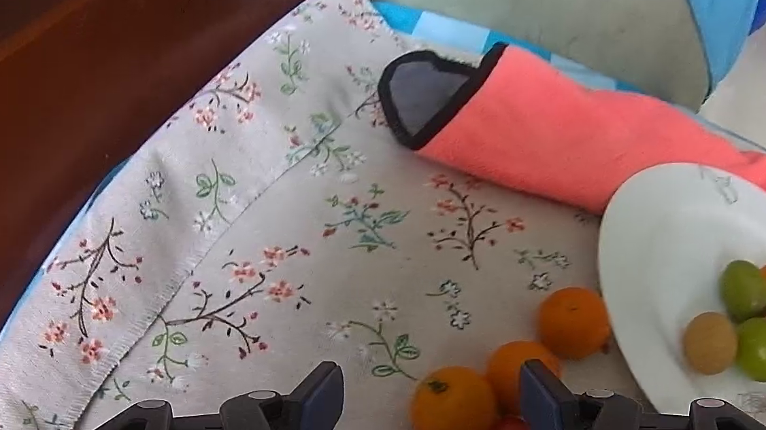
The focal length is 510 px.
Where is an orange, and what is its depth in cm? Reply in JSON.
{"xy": [453, 407], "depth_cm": 17.4}
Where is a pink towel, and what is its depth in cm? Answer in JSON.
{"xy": [509, 122], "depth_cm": 26.6}
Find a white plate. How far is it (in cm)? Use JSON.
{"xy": [676, 223], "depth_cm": 27.2}
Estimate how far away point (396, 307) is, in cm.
21.9
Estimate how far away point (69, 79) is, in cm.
15.9
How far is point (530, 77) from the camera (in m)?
0.290
